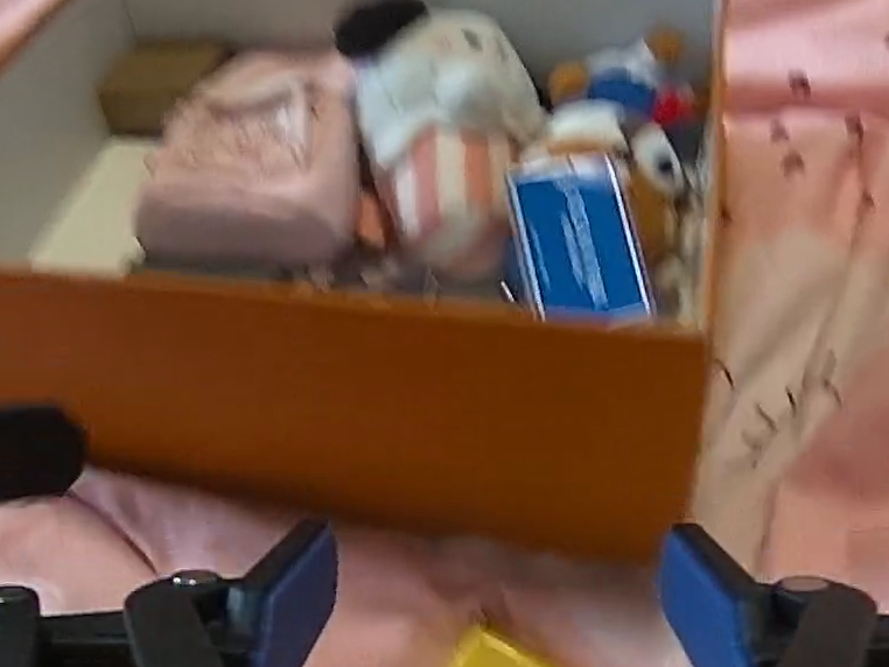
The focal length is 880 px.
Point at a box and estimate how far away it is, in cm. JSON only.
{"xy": [488, 418], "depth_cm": 22.5}
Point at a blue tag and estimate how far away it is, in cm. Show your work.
Location: (578, 248)
Opposite edges: (515, 253), (634, 234)
Size in pixels = sqrt((634 - 515)^2 + (253 - 234)^2) = 121 px
Actual size: about 4.1 cm
Depth = focal length * actual size / size in pixels = 880 * 4.1 / 121 = 29.8 cm
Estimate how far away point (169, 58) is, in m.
0.40
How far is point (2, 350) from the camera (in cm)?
26.1
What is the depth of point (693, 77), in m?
0.36
